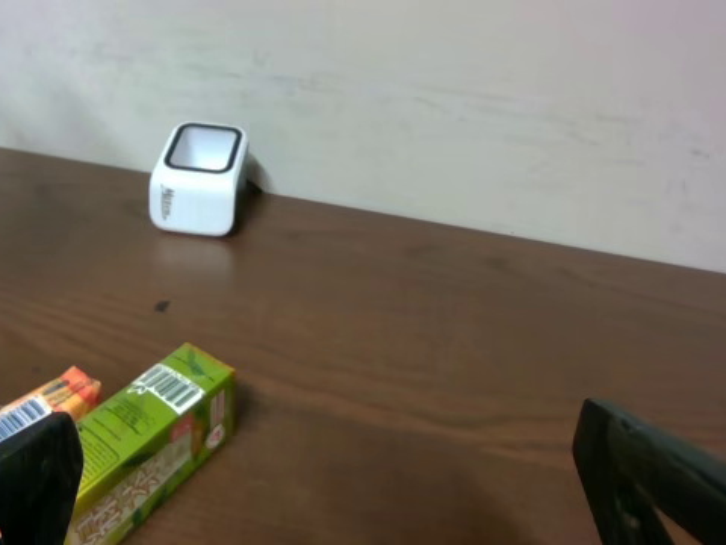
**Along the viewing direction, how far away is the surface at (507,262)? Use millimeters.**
534

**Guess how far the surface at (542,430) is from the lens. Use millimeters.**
335

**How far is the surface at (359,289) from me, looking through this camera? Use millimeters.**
447

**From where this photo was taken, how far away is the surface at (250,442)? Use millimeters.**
287

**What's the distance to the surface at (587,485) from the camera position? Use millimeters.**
97

